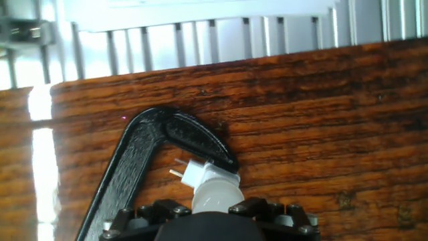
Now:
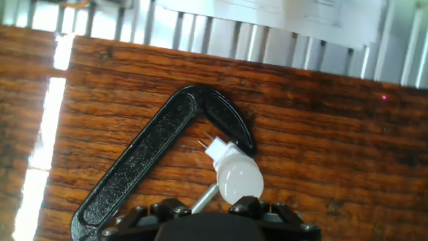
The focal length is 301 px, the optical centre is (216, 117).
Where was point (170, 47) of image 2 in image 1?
[109, 73]
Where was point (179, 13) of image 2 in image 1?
[107, 32]
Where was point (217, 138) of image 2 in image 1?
[190, 161]
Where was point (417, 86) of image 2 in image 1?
[403, 37]
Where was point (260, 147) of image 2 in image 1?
[243, 157]
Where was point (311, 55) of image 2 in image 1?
[271, 37]
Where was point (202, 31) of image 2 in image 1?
[139, 45]
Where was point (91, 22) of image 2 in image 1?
[13, 71]
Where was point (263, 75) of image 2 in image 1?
[224, 76]
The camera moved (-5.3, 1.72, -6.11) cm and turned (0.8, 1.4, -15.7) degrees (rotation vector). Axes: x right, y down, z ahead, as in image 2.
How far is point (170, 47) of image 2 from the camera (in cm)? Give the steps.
In image 1: (109, 73)
Lens distortion: small
Without the rotation = (109, 73) rotated by (-0.8, -1.4, 15.7) degrees = (117, 48)
Parallax in x = 117 − 170 = -53 px
Pixels from centre = 117 − 216 = -99 px
Depth = (focal length × move right − pixels from centre × move ahead) / parallax = (301 × (-5.3) − (-99) × (-6.11)) / (-53) = (-1595.3 − 604.89) / (-53) = -2200.19 / (-53) = 41.5 cm
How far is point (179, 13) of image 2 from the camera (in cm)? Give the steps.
In image 1: (107, 32)
Lens distortion: small
Without the rotation = (107, 32) rotated by (-0.8, -1.4, 15.7) degrees = (126, 8)
Parallax in x = 126 − 179 = -53 px
Pixels from centre = 126 − 216 = -90 px
Depth = (focal length × move right − pixels from centre × move ahead) / parallax = (301 × (-5.3) − (-90) × (-6.11)) / (-53) = (-1595.3 − 549.9) / (-53) = -2145.2 / (-53) = 40.5 cm
